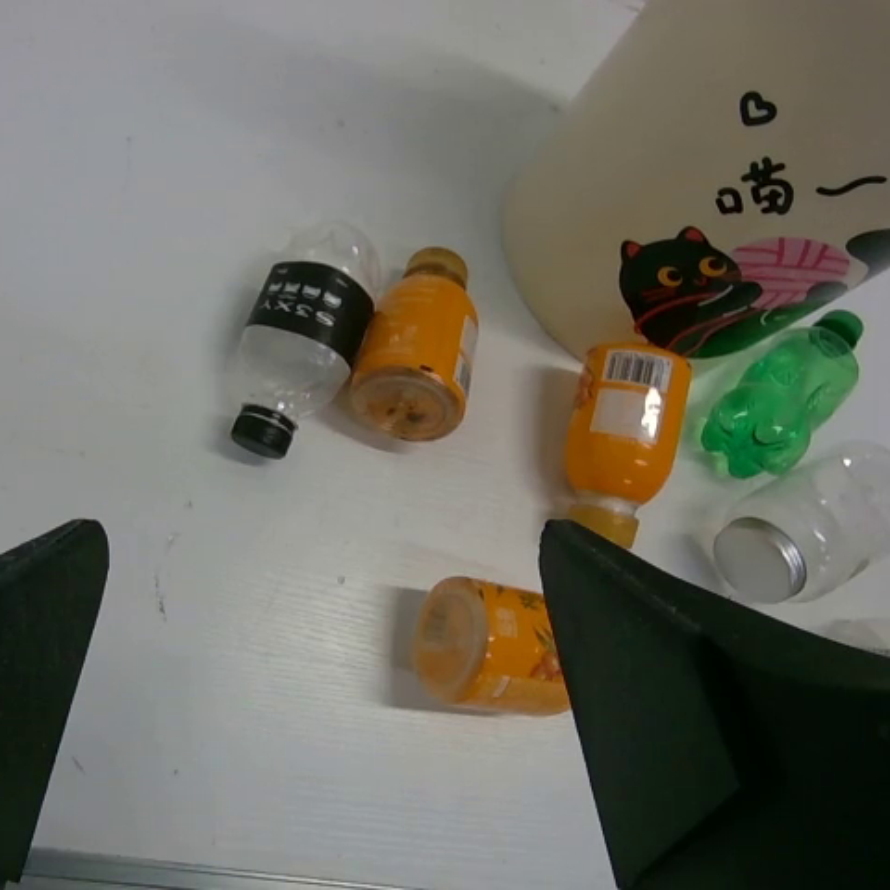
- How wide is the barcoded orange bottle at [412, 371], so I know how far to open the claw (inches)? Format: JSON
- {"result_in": 2.3}
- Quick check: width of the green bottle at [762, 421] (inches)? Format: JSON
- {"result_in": 2.3}
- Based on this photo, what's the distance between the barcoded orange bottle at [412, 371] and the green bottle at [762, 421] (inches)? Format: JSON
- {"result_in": 9.8}
